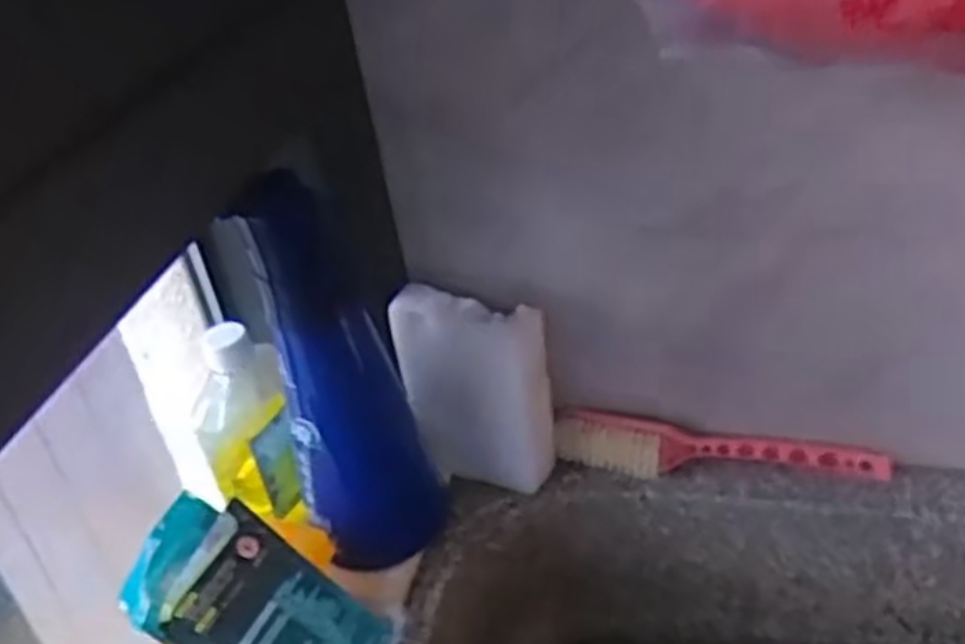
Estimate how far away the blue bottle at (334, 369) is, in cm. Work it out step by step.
Edge pixels: (252, 180), (400, 563)
Actual size across the view ~ 23.7 cm
Size in pixels = sqrt((400 - 252)**2 + (563 - 180)**2) = 411 px
Focal length ~ 970 px
Distance from the camera = focal length * actual size / size in pixels = 970 * 23.7 / 411 = 55.9 cm
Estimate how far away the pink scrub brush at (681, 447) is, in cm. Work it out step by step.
Edge pixels: (553, 434), (886, 481)
Actual size across the view ~ 22.4 cm
Size in pixels = sqrt((886 - 553)**2 + (481 - 434)**2) = 336 px
Distance from the camera = focal length * actual size / size in pixels = 970 * 22.4 / 336 = 64.7 cm
